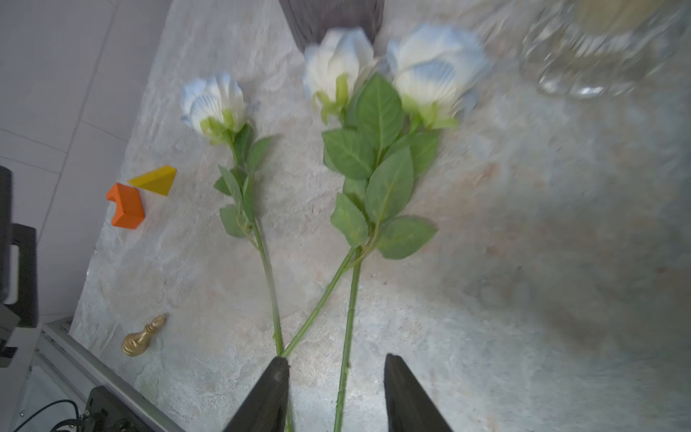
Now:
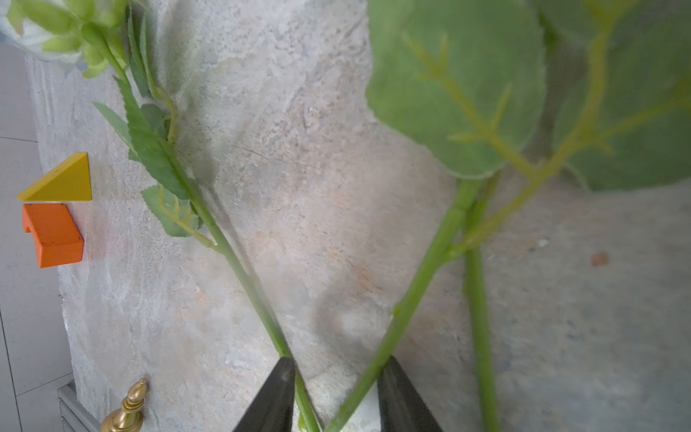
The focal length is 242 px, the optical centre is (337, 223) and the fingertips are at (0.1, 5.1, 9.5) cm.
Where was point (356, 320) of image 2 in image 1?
[311, 292]
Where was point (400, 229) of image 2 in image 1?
[336, 260]
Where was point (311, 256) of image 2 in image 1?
[300, 262]
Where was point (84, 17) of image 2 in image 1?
[228, 127]
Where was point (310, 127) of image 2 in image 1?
[314, 213]
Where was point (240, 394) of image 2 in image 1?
[239, 326]
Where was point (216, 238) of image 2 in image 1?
[258, 243]
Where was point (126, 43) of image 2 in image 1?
[238, 138]
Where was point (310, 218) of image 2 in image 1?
[304, 247]
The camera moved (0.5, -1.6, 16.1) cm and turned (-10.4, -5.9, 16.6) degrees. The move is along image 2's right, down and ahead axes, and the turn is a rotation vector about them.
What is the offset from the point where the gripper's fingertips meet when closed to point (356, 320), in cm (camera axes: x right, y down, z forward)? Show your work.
Match in image 1: (311, 292)
Lens distortion: small
Corrected for the turn = (311, 292) rotated by (10.4, 5.9, -16.6) degrees = (350, 248)
Shift in y = 248 - 320 = -72 px
Pixels from centre = 248 - 223 = 25 px
Depth = (focal length * move down - pixels from centre * move ahead) / shift = (242 * (-1.6) - 25 * 16.1) / (-72) = (-387.2 - 402.5) / (-72) = -789.7 / (-72) = 11.0 cm
Right of the camera: about 0.8 cm
Down from the camera: about 4.1 cm
From the fingertips = (right, down, depth) - fingertips = (0.8, 4.1, 11.0) - (0.1, 5.1, 9.5) = (0.7, -1.0, 1.5) cm
Is that point where the fingertips would close? no
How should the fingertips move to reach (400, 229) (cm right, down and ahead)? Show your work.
Match in image 1: (336, 260)
Lens distortion: small
Corrected for the turn = (336, 260) rotated by (10.4, 5.9, -16.6) degrees = (365, 212)
Shift in x = 365 - 400 = -35 px
Pixels from centre = 365 - 337 = 28 px
Depth = (focal length * move right - pixels from centre * move ahead) / shift = (242 * 0.5 - 28 * 16.1) / (-35) = (121 - 450.8) / (-35) = -329.8 / (-35) = 9.4 cm
Right of the camera = (x - centre x) * depth / focal length = (400 - 337) * 9.4 / 242 = 2.4 cm
Down from the camera = (y - centre y) * depth / focal length = (229 - 223) * 9.4 / 242 = 0.2 cm
From the fingertips = (right, down, depth) - fingertips = (2.4, 0.2, 9.4) - (0.1, 5.1, 9.5) = (2.3, -4.9, -0.1) cm
Is that point where the fingertips would close? no
